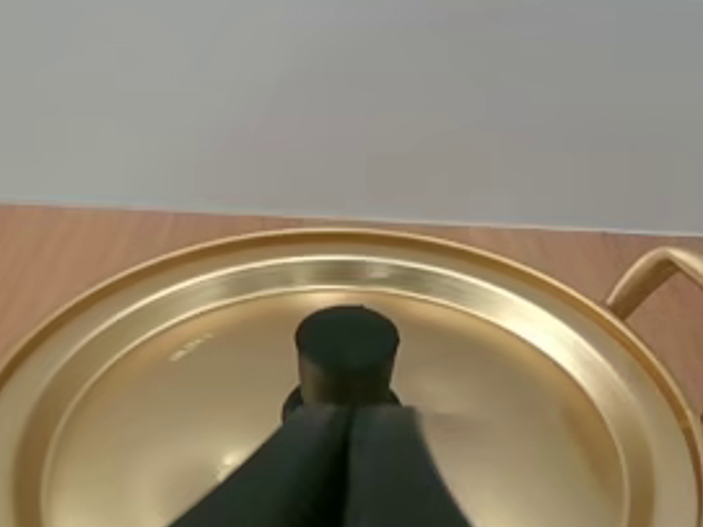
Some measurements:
Prompt: distance from camera to the pot seen at (x=680, y=468)?
Response: Around 22.7cm

Prompt: The spot at (x=141, y=208) — depth?
Response: Around 44.3cm

Prompt: Distance of the spot at (x=180, y=35) from the lens?
Response: Around 39.9cm

Prompt: How far from the spot at (x=393, y=164) is the pot seen at (x=680, y=468)?
Response: Around 22.8cm

Prompt: does the camera sit more than 23cm from the spot at (x=587, y=120)
Response: Yes

Prompt: Could you estimate how far the spot at (x=172, y=125) is from the camera?
Response: Around 42.1cm

Prompt: In this picture, how far from the camera is the spot at (x=393, y=164)?
Response: Around 42.9cm

Prompt: camera to the spot at (x=613, y=42) distance pls
Response: Around 39.7cm

